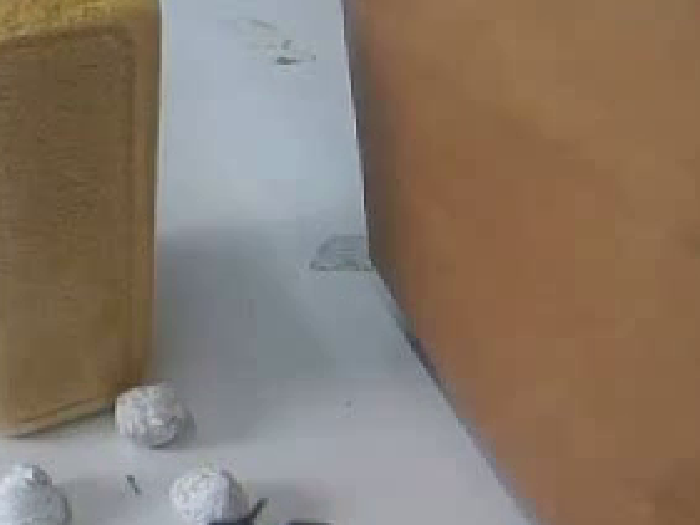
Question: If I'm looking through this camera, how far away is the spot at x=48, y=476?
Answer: 30.8 cm.

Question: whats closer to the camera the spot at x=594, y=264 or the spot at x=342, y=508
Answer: The spot at x=594, y=264.

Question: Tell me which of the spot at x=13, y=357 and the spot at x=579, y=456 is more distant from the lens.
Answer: The spot at x=13, y=357.

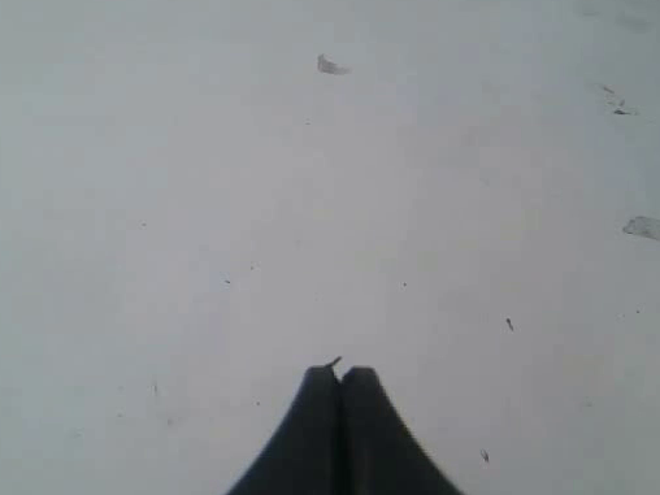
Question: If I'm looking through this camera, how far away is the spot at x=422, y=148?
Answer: 42.0 cm.

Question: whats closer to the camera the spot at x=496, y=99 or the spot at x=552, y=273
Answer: The spot at x=552, y=273.

